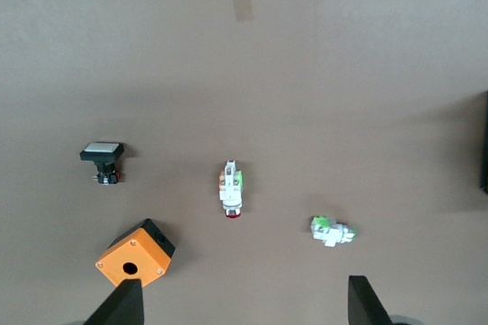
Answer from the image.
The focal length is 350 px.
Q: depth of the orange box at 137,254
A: I'd say 49 centimetres.
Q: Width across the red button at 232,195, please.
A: My estimate is 3 centimetres.
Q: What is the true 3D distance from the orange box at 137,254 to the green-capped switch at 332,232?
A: Around 28 centimetres.
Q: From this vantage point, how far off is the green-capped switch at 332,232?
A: Looks like 51 centimetres.
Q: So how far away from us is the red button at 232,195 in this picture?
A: I'd estimate 49 centimetres.
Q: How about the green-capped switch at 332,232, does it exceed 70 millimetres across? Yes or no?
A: No
